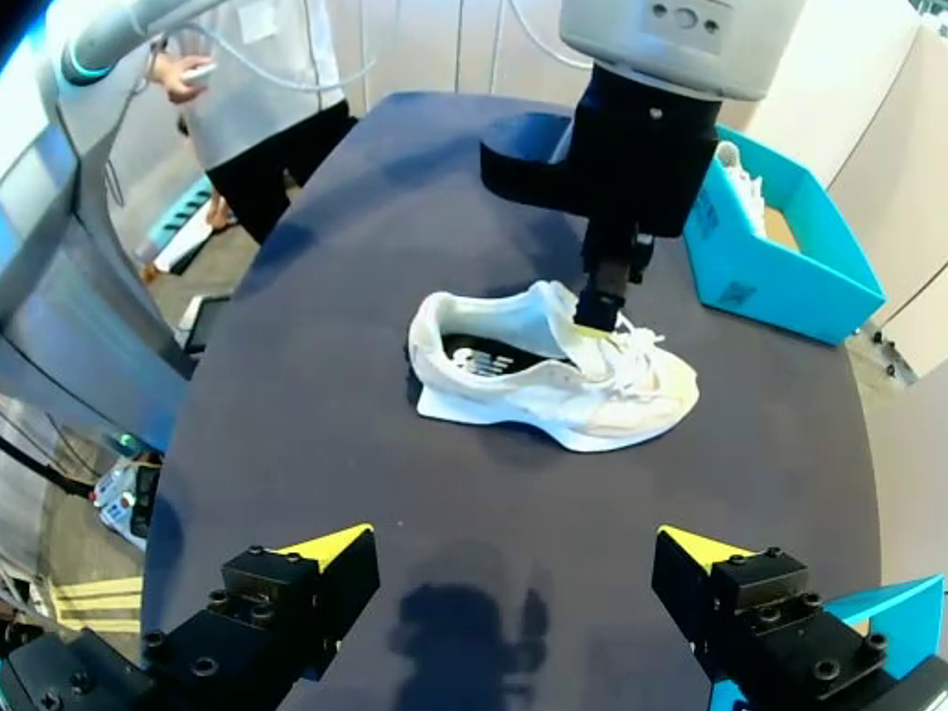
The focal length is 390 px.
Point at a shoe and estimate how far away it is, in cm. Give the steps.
Location: (494, 361)
Edge pixels: (539, 427), (570, 292)
Apparent size = √((570 - 539)² + (427 - 292)²) = 139 px
Real size ≈ 12.2 cm
Distance = focal length · real size / apparent size = 390 · 12.2 / 139 = 34.2 cm
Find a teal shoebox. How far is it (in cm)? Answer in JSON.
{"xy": [816, 290], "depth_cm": 40.5}
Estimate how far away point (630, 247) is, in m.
0.18
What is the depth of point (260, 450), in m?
0.34
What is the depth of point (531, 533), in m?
0.34
